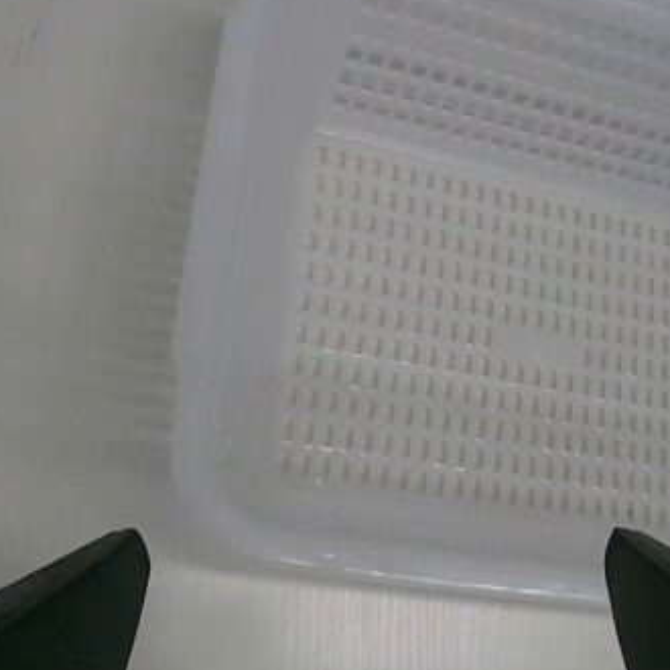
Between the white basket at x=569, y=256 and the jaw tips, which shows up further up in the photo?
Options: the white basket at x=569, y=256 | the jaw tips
the white basket at x=569, y=256

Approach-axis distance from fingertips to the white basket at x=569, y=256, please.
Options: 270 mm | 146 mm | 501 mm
270 mm

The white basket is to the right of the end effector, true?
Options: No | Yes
Yes

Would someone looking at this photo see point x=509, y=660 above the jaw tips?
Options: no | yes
no

